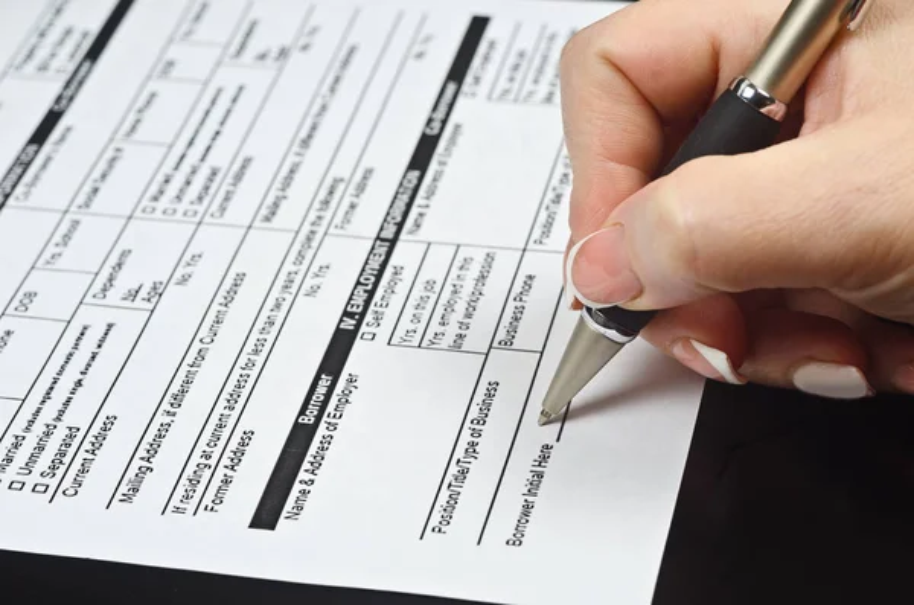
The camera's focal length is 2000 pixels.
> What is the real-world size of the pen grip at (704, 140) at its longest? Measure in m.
close to 0.045m
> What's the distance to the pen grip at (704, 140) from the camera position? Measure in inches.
Somewhere near 13.4in.
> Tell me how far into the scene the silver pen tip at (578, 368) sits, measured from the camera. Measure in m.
The silver pen tip at (578, 368) sits about 0.360m away.
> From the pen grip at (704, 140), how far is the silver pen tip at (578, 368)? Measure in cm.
I'd say 4.8cm.
